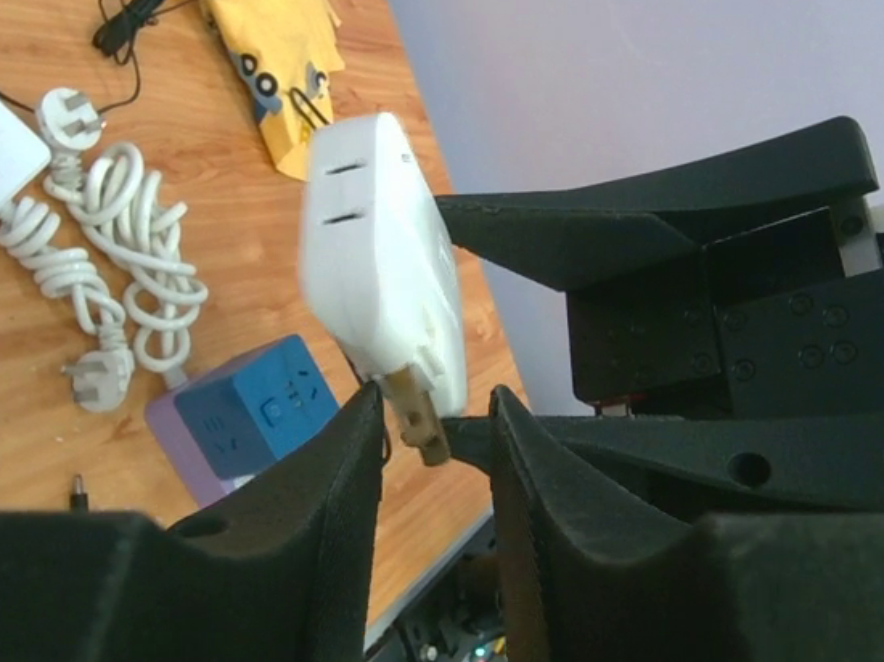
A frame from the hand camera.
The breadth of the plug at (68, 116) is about 34 millimetres.
